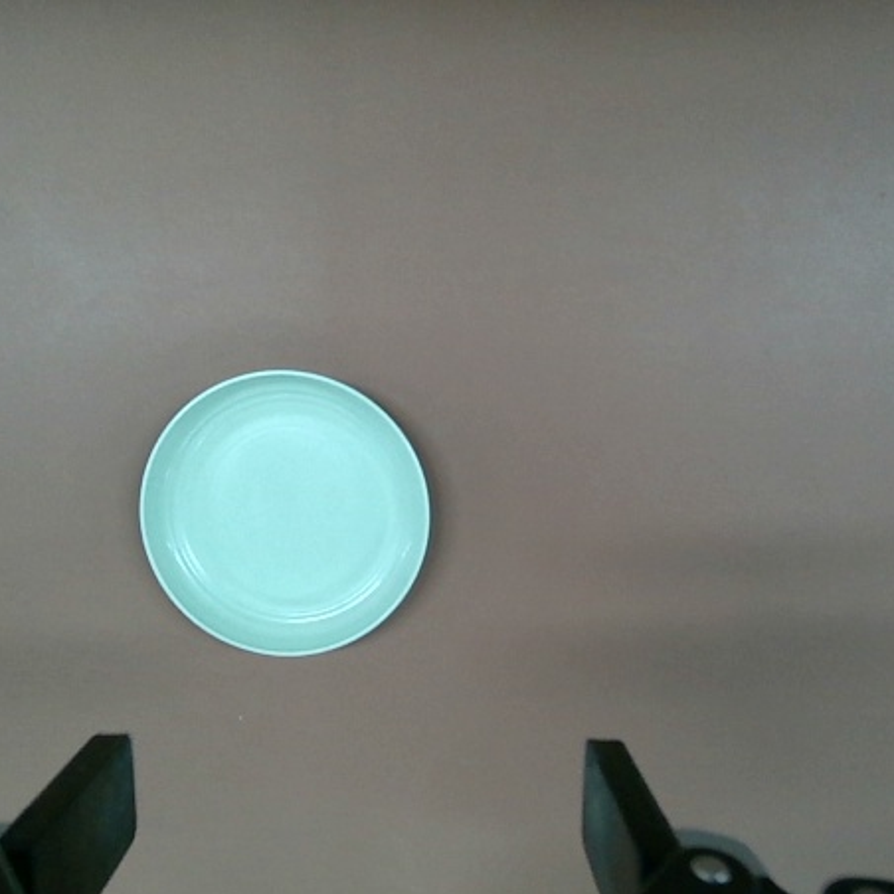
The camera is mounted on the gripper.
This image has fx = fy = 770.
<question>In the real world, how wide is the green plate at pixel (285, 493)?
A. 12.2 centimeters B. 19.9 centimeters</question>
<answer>B</answer>
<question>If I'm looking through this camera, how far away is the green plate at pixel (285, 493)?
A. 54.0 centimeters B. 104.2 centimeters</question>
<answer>A</answer>
